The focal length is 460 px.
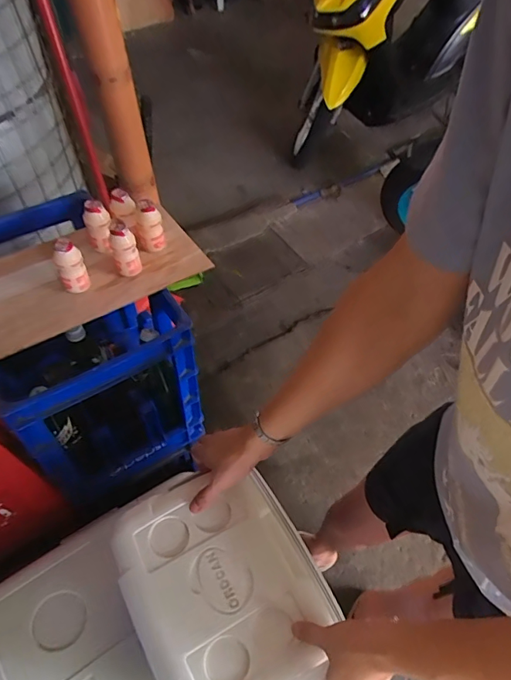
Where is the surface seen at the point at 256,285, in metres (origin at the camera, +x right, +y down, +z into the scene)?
(0.006, -0.200, 1.765)

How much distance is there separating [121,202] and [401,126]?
201.7 cm

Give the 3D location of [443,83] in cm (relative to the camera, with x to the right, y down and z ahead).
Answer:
(89.7, -120.9, 227.2)

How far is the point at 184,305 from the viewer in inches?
67.72

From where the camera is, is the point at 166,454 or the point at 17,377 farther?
the point at 166,454

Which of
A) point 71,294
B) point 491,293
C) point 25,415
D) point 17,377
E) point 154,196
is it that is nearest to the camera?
point 491,293

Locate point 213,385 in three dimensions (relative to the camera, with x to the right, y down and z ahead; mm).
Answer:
(-139, 157, 1537)

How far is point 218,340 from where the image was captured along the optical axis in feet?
5.264

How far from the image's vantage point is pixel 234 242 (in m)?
1.875

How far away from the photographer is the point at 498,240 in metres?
0.303

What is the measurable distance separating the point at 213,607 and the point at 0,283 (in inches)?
22.70

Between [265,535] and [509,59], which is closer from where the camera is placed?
[509,59]

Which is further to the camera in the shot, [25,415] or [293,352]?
[293,352]

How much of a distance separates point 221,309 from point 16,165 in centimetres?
83.7

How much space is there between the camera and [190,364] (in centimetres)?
81.0

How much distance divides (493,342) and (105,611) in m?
0.761

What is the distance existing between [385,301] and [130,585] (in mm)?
443

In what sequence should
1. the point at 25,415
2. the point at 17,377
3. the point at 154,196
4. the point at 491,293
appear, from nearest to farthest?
1. the point at 491,293
2. the point at 25,415
3. the point at 17,377
4. the point at 154,196

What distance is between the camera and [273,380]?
5.011ft

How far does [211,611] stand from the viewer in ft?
1.699

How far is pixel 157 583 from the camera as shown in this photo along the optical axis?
536 mm

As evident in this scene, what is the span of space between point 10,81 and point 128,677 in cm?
105.9

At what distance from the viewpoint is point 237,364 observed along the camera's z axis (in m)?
1.562
